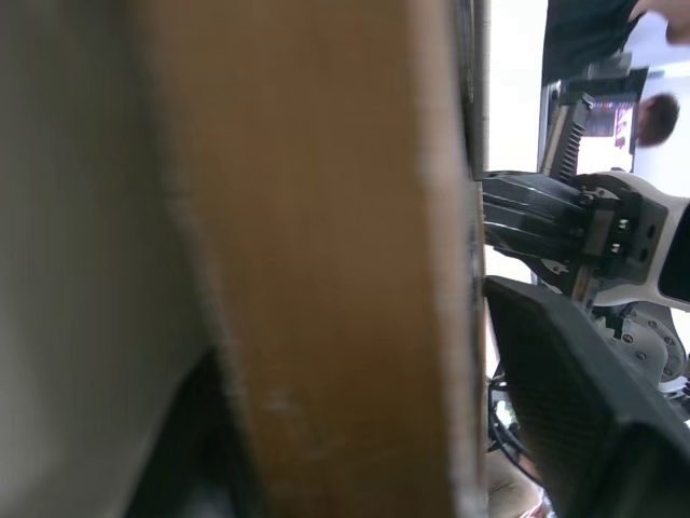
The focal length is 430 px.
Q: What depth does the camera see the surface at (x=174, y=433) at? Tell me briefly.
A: It's 61 mm away.
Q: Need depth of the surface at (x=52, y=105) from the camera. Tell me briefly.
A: I'd say 59 mm.
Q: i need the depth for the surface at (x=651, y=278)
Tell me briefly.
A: 167 mm.
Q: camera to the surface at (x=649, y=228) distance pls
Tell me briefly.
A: 161 mm or so.
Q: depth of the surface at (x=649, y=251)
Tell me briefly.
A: The camera is 165 mm from the surface at (x=649, y=251).
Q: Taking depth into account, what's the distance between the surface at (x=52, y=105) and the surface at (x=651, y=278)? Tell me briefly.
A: Estimated: 198 mm.
